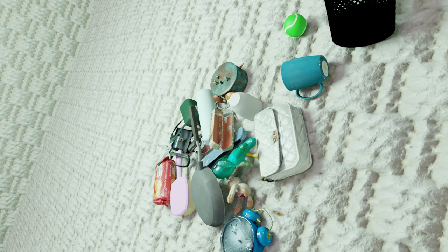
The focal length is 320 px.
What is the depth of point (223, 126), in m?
0.955
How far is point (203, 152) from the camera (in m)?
1.072
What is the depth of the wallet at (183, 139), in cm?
117.9
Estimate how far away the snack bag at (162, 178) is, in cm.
114.4
